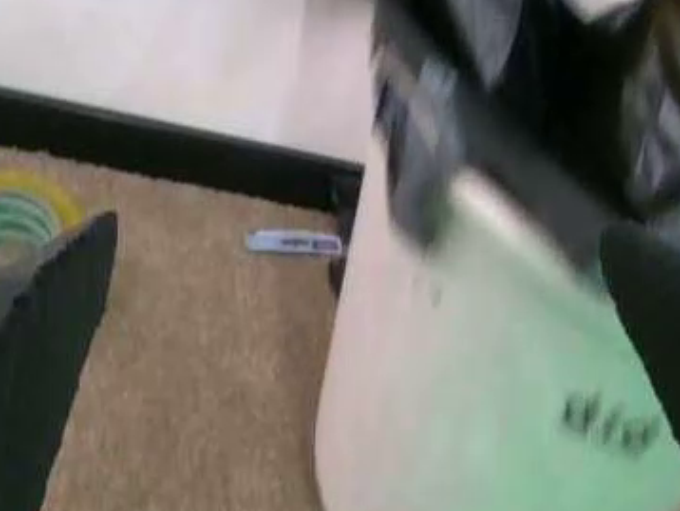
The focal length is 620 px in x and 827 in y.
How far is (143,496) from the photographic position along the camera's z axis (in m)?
0.446

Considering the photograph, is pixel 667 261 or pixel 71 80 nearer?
pixel 667 261

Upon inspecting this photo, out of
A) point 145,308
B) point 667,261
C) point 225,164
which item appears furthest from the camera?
point 225,164

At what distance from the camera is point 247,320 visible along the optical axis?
57.7 centimetres

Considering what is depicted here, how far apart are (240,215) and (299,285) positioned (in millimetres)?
91

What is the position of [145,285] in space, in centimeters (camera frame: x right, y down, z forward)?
(-17.9, 2.1, 55.7)

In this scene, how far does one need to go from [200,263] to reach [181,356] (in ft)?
0.300

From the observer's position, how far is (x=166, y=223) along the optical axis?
24.03 inches

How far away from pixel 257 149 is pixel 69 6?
21.1 centimetres

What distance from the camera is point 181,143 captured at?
630 mm

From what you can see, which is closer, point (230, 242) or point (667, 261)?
point (667, 261)

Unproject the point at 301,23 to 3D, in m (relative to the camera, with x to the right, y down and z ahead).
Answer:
(-0.038, -0.169, 0.592)

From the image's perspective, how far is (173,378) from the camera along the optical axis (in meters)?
0.513

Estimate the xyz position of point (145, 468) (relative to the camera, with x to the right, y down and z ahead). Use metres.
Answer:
(-0.147, 0.120, 0.459)

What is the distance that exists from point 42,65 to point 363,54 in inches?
12.28

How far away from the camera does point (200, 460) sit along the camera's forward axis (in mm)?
479

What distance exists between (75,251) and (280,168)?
566 mm

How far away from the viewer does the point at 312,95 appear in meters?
0.635

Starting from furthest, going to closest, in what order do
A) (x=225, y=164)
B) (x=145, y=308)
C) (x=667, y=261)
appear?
(x=225, y=164)
(x=145, y=308)
(x=667, y=261)

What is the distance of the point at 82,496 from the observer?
429mm

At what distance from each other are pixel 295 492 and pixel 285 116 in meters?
0.294

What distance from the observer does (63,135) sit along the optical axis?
0.600 metres
